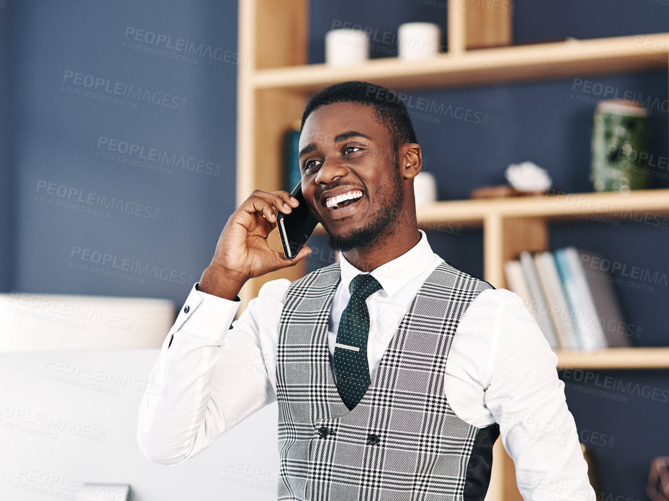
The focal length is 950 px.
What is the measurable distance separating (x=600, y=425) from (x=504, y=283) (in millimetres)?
523

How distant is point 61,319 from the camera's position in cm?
274

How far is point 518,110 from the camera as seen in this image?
2.84 meters

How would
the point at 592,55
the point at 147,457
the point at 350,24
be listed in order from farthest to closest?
the point at 350,24 > the point at 592,55 > the point at 147,457

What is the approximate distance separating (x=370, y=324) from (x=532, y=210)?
1.12 m

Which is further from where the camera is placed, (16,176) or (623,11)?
(16,176)

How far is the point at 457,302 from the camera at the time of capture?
4.72 feet

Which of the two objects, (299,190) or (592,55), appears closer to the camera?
(299,190)

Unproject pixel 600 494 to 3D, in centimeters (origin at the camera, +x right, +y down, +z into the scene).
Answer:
(70, 64, 247)

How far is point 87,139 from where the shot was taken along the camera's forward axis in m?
3.28

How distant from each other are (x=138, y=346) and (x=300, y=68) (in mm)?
938

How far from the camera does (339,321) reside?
1.49m

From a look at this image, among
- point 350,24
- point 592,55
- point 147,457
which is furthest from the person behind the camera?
point 350,24

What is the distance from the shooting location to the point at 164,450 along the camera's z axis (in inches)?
53.0

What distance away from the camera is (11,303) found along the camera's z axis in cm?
276

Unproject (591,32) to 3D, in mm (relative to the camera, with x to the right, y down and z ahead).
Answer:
(753, -639, 2793)

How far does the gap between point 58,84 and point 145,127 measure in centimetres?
38

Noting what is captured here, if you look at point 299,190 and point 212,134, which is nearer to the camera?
point 299,190

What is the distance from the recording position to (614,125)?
8.24 ft

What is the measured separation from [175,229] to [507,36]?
1227 mm

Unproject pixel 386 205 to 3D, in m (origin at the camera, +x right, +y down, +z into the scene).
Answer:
(0.08, -0.07, 1.49)

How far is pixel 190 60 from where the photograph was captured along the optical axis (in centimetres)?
320

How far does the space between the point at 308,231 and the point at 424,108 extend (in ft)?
4.70
